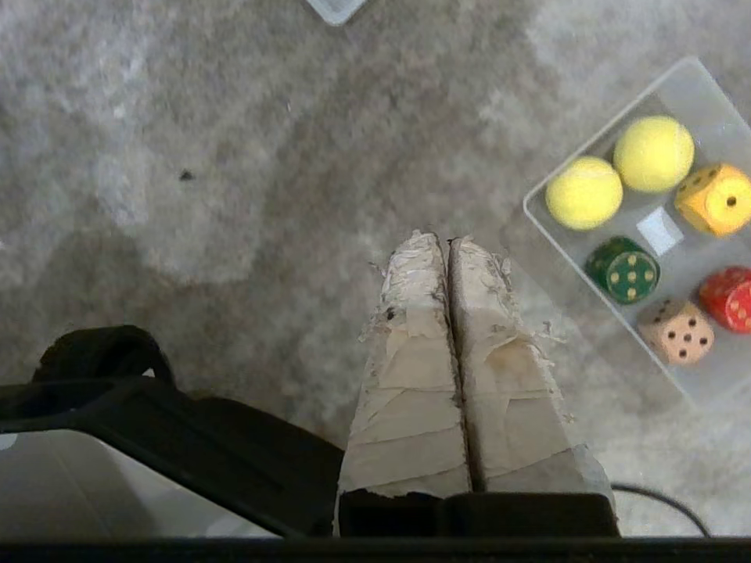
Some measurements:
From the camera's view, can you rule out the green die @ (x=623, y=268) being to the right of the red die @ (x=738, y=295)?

yes

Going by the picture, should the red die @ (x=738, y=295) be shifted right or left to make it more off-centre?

right

